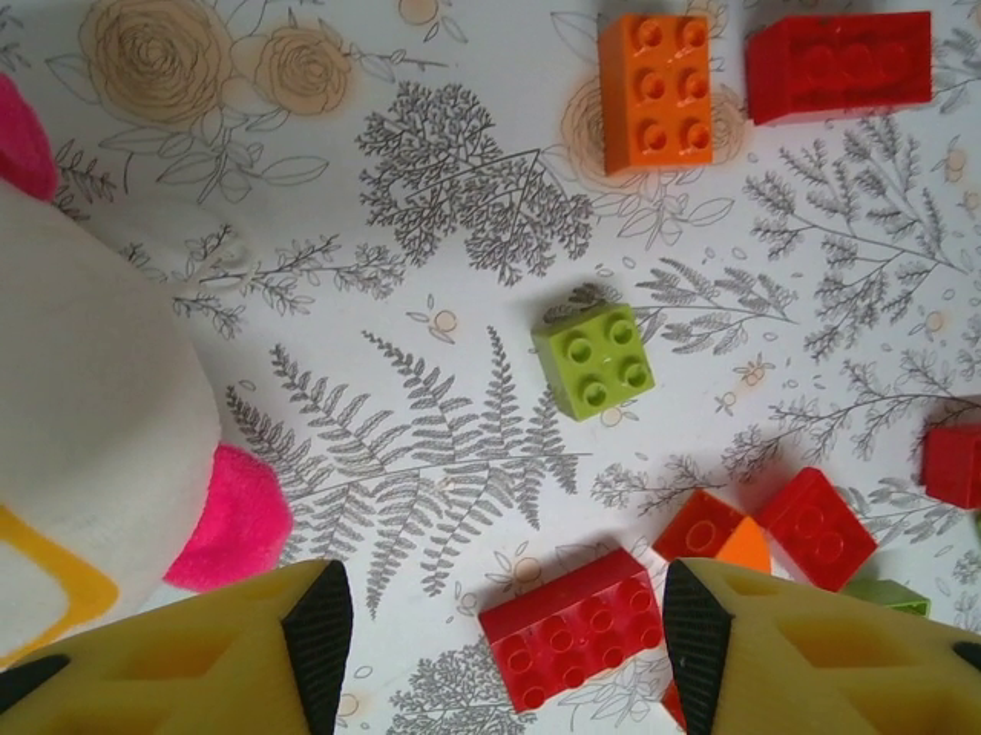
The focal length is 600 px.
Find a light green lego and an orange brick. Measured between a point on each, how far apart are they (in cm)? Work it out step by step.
Light green lego: at (593, 359), depth ~ 20.1 cm
Orange brick: at (652, 54), depth ~ 19.3 cm
Gap in the image plane ~ 10.1 cm
Depth gap = 20.1 - 19.3 = 0.8 cm
Straight-line distance = sqrt(gap in the image plane**2 + depth gap**2) = sqrt(10.1**2 + 0.8**2) = 10.1 cm
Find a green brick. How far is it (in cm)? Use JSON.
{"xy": [886, 593], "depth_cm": 25.7}
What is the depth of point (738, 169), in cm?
22.8
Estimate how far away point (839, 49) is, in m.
0.21
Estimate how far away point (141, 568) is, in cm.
13.7
